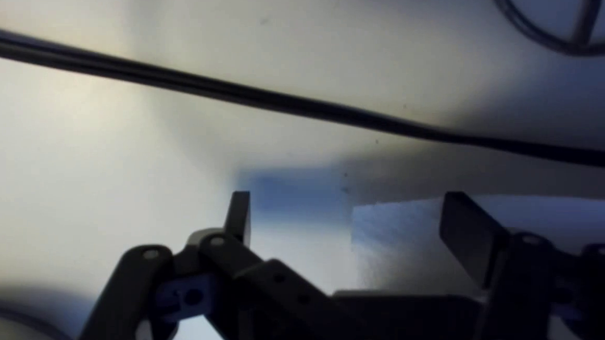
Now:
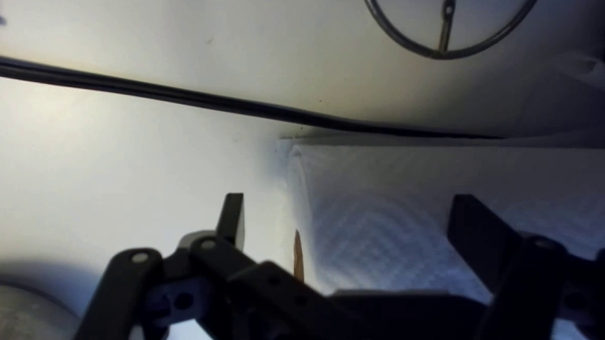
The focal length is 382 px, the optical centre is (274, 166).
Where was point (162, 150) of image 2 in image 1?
[194, 159]
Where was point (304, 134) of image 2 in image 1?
[378, 147]
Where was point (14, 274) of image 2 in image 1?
[11, 299]
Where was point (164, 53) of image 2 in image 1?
[203, 34]
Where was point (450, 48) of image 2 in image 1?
[592, 40]
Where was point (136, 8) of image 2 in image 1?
out of view
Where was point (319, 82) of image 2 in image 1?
[404, 80]
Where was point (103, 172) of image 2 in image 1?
[120, 182]
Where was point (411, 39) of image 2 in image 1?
[537, 25]
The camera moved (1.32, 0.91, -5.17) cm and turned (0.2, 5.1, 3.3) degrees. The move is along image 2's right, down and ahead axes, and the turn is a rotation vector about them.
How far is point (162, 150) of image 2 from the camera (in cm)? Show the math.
Same point in image 1: (194, 159)
Lens distortion: small
Without the rotation = (194, 159) rotated by (-0.2, -5.1, -3.3) degrees = (158, 166)
Shift in y = 166 − 150 = 16 px
Pixels from centre = 166 − 166 = 0 px
Depth = (focal length × move down − pixels from centre × move ahead) / shift = (382 × 0.91 − 0 × (-5.17)) / 16 = (347.62 − 0) / 16 = 347.62 / 16 = 21.7 cm
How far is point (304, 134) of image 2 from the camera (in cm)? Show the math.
Same point in image 1: (378, 147)
Lens distortion: small
Without the rotation = (378, 147) rotated by (-0.2, -5.1, -3.3) degrees = (341, 144)
Shift in x = 341 − 304 = 37 px
Pixels from centre = 341 − 274 = 67 px
Depth = (focal length × move right − pixels from centre × move ahead) / shift = (382 × 1.32 − 67 × (-5.17)) / 37 = (504.24 − (-346.39)) / 37 = 850.63 / 37 = 23.0 cm
